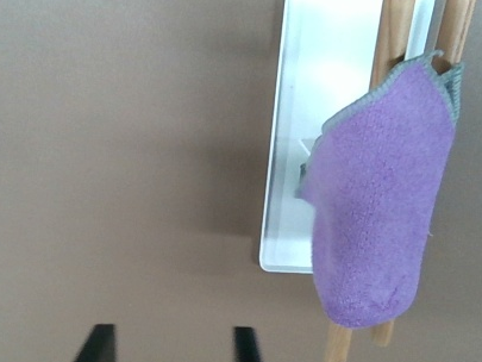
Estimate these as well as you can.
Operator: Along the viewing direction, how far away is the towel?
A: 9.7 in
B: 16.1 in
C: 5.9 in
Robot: A
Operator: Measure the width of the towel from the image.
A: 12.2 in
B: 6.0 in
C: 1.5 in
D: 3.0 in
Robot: D
